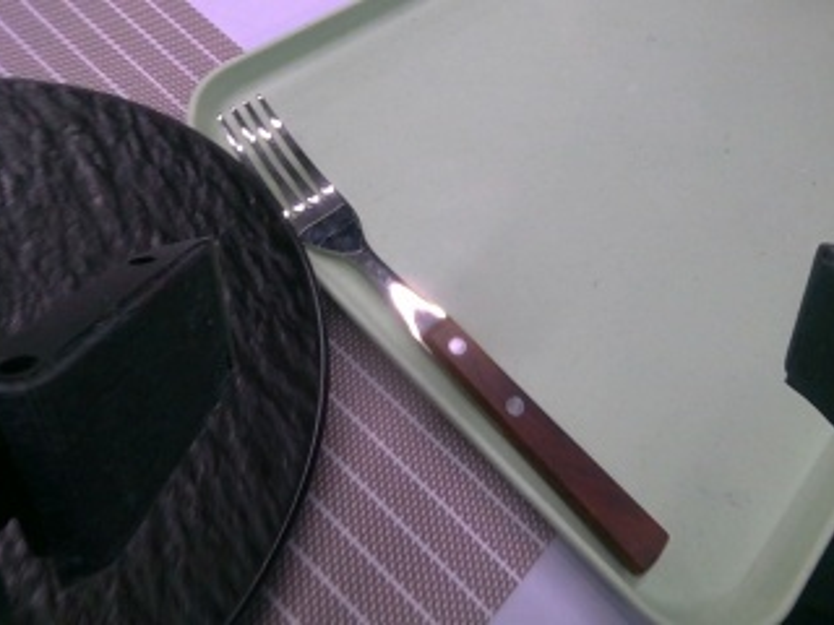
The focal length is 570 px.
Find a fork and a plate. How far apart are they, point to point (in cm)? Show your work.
Fork: at (319, 214), depth ≈ 20.4 cm
Plate: at (71, 180), depth ≈ 18.5 cm
Offset in the image plane ≈ 7.8 cm
Depth offset = 20.4 - 18.5 = 1.9 cm
Total distance = √(offset in the image plane² + depth offset²) = √(7.8² + 1.9²) = 8.0 cm
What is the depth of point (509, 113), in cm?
24.3
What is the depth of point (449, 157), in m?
0.228
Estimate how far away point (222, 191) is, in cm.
18.7
